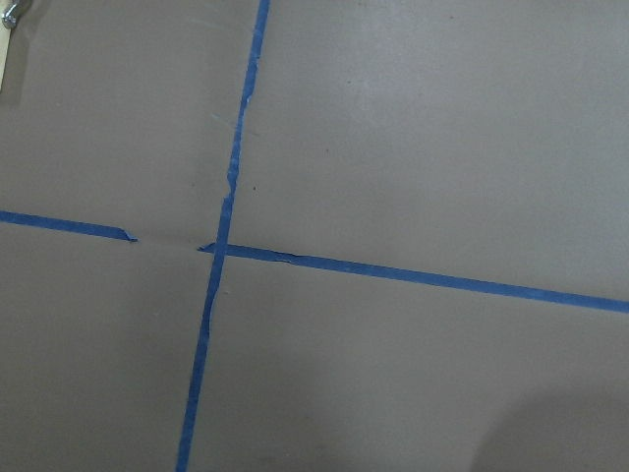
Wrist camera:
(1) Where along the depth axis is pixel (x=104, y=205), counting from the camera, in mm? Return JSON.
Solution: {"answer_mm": 404}
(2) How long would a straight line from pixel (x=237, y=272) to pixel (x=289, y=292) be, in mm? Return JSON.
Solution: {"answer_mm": 49}
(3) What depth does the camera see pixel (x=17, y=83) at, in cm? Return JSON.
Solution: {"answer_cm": 41.4}
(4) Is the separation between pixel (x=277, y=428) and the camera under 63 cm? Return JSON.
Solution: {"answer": true}
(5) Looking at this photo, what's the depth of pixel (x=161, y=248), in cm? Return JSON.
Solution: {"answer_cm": 40.1}
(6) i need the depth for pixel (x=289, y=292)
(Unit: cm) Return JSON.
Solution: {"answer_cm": 39.8}
